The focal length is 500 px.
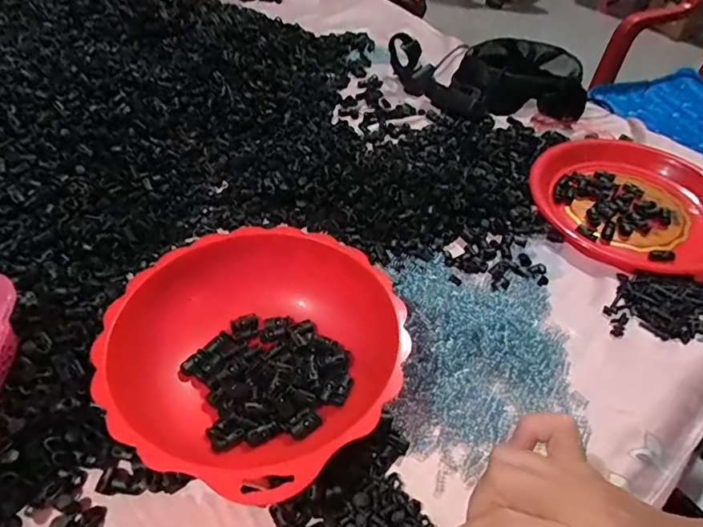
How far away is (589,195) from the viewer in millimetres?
685

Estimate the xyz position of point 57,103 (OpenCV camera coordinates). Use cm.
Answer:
(-34.8, -18.9, 59.7)

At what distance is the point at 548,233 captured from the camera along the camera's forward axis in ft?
2.06

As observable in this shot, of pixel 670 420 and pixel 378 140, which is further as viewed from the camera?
pixel 378 140

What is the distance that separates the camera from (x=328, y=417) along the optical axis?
42.8 cm

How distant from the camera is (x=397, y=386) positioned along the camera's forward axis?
0.39 metres

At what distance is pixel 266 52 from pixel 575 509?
77.9 cm

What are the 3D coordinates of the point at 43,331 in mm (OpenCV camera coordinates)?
(-281, 63, 461)

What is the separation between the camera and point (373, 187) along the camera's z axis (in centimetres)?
61.7

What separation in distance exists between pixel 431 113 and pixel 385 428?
1.844ft

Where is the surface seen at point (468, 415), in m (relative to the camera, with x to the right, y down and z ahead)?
(0.104, 0.135, 0.447)

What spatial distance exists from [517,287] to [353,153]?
0.27m

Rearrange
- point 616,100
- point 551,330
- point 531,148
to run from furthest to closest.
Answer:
point 616,100
point 531,148
point 551,330

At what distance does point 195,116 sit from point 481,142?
410 mm

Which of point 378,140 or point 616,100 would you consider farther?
point 616,100

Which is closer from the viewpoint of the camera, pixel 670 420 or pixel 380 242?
pixel 670 420

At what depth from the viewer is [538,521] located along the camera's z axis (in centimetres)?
24.6

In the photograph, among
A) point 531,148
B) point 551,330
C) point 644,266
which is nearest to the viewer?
point 551,330

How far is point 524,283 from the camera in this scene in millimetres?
563

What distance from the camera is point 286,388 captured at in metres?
0.43

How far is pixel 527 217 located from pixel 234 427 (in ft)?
1.43

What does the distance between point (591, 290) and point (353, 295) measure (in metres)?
0.28

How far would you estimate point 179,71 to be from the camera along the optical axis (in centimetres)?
73.6
